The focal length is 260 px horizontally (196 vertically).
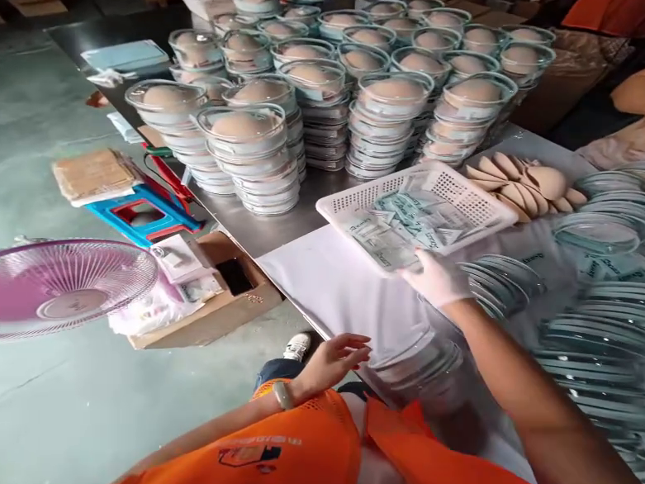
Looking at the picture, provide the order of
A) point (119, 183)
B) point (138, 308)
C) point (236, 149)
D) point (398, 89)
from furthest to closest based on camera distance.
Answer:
point (119, 183) > point (138, 308) > point (398, 89) > point (236, 149)

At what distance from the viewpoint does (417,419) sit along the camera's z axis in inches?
15.84

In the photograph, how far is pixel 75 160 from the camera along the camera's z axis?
1231 millimetres

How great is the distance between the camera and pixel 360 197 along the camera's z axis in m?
0.696

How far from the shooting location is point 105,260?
655mm

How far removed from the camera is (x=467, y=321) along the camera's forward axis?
351 mm

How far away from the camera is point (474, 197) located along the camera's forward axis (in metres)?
0.671

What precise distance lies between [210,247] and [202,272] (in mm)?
159

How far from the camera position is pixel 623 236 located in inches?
26.06

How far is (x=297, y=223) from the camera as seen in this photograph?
0.950m

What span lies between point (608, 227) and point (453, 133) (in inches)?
20.80

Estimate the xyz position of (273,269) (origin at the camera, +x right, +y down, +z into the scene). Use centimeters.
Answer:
(-12.7, 9.2, 67.3)

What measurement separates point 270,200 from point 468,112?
51.8 centimetres

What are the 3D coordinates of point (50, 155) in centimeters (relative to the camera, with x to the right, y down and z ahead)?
(-196.4, -83.3, 198.0)

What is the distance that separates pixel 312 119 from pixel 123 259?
673mm

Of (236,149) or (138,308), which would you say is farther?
(138,308)

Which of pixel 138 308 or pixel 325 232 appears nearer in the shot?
pixel 325 232

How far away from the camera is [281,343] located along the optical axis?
4.060ft

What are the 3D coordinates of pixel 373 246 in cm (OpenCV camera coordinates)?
(12.4, 1.5, 63.7)

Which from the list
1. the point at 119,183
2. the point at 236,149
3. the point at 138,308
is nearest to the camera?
the point at 236,149

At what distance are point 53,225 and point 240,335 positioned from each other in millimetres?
1499

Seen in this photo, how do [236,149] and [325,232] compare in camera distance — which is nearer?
[236,149]

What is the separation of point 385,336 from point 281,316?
849 millimetres
